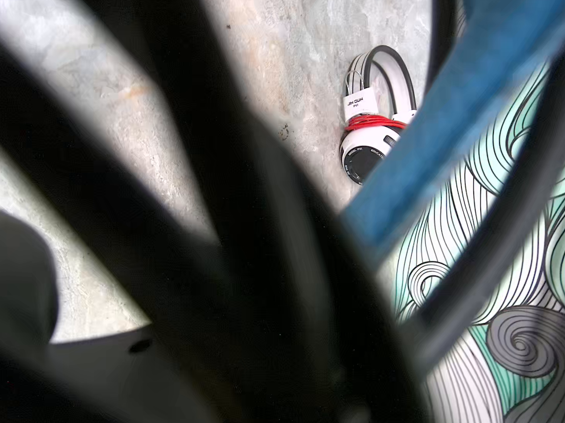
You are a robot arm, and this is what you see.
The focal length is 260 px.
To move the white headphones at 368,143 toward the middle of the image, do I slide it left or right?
left

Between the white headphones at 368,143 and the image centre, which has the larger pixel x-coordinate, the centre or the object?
the object

